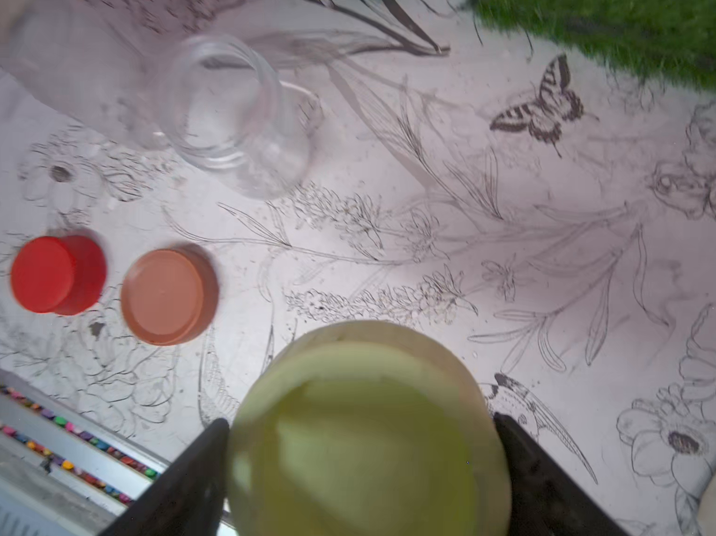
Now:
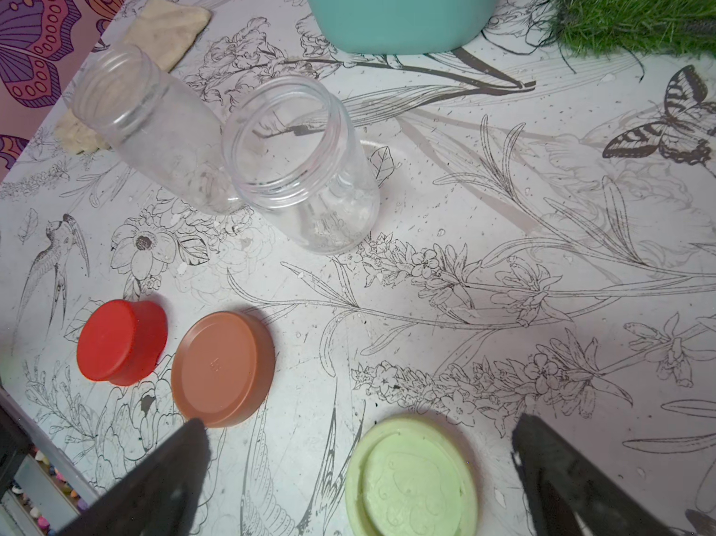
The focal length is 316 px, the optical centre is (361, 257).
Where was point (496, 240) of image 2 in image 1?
[404, 194]
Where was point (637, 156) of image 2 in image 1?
[513, 131]
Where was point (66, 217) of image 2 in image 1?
out of view
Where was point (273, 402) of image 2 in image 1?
[219, 323]
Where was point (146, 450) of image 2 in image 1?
[103, 366]
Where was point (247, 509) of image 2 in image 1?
[204, 401]
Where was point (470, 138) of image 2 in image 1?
[390, 97]
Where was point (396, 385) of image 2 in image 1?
[320, 307]
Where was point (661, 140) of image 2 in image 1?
[531, 119]
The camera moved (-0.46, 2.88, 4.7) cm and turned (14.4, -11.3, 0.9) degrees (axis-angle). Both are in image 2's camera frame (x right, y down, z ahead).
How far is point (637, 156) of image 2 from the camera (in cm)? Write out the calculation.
In image 1: (513, 131)
Lens distortion: small, but non-square pixels can throw off triangulation
Depth ≈ 22.4 cm
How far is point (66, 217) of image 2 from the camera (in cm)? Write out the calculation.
In image 1: out of view, so can't triangulate
Depth ≈ 38.9 cm
